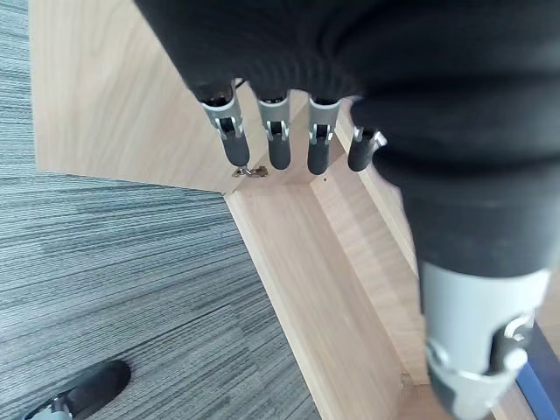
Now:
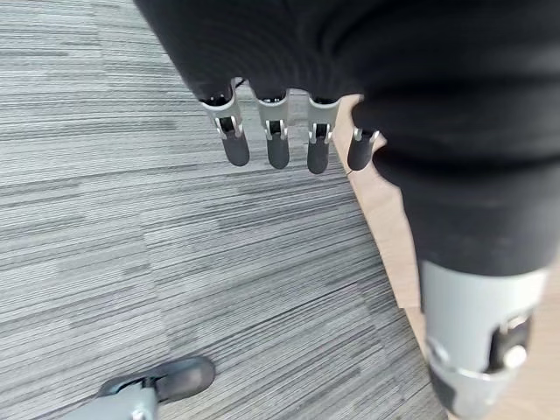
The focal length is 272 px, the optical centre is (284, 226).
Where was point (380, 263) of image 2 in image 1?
[255, 282]
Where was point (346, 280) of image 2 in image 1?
[216, 303]
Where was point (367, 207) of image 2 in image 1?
[240, 226]
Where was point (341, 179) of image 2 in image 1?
[216, 200]
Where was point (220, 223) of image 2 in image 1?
[45, 247]
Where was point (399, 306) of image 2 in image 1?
[277, 323]
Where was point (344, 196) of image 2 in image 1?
[218, 216]
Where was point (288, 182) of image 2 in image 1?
[148, 200]
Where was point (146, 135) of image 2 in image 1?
out of view
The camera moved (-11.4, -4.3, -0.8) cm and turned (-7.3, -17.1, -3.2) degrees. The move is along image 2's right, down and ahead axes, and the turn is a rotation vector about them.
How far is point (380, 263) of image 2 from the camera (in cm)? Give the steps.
Same point in image 1: (255, 282)
Lens distortion: small
With the camera's turn undone = (255, 282) rotated by (7.3, 17.1, 3.2) degrees = (335, 247)
Shift in x = 335 − 380 = -45 px
Pixels from centre = 335 − 284 = 51 px
Depth = (focal length × move right − pixels from centre × move ahead) ÷ shift = (272 × (-11.4) − 51 × (-0.8)) ÷ (-45) = (-3100.8 − (-40.8)) ÷ (-45) = -3060 ÷ (-45) = 68.0 cm
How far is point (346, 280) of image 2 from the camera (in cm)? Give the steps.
Same point in image 1: (216, 303)
Lens distortion: small
With the camera's turn undone = (216, 303) rotated by (7.3, 17.1, 3.2) degrees = (296, 263)
Shift in x = 296 − 346 = -50 px
Pixels from centre = 296 − 284 = 12 px
Depth = (focal length × move right − pixels from centre × move ahead) ÷ shift = (272 × (-11.4) − 12 × (-0.8)) ÷ (-50) = (-3100.8 − (-9.6)) ÷ (-50) = -3091.2 ÷ (-50) = 61.8 cm
